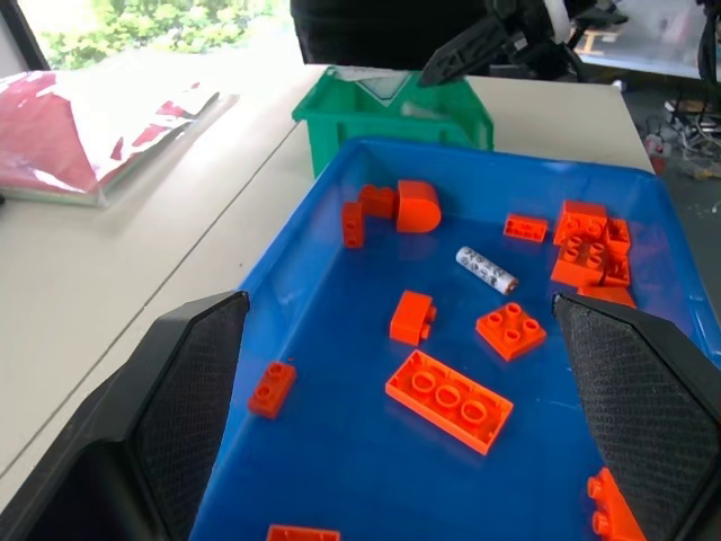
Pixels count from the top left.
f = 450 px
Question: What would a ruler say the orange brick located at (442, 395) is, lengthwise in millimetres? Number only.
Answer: 58

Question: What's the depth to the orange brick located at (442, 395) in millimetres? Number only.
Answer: 232

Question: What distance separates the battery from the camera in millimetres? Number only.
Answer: 304

